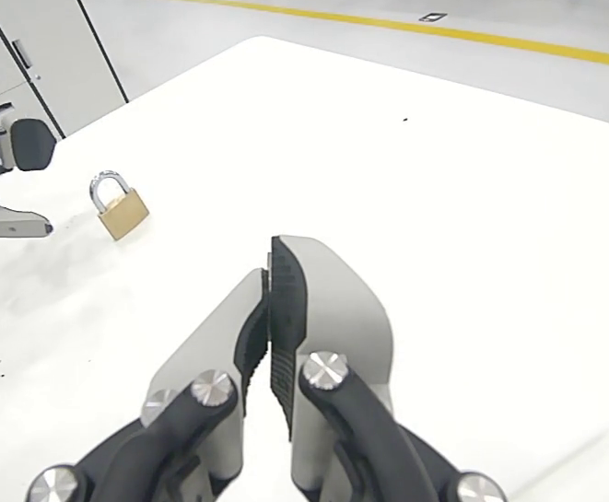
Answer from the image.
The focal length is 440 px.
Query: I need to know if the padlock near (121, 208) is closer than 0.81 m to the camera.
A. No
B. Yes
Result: B
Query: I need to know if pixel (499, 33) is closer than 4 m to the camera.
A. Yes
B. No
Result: A
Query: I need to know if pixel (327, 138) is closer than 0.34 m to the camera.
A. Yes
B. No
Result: B
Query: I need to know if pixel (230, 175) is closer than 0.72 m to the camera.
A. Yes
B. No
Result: A
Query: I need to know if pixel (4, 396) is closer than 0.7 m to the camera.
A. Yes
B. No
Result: A
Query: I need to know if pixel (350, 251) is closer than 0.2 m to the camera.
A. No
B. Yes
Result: A
